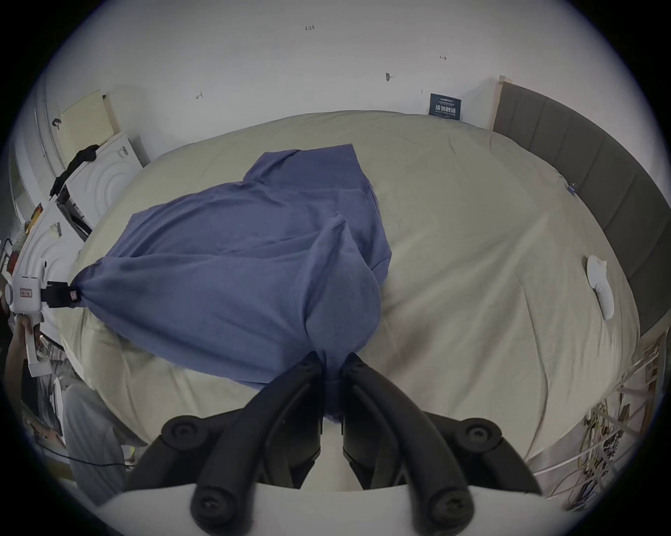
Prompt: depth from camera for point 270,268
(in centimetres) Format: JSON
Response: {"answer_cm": 21.1}

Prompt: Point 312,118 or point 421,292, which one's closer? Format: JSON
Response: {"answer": "point 421,292"}

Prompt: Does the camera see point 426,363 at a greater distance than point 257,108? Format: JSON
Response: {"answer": false}

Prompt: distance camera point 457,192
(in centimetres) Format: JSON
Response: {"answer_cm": 29.2}

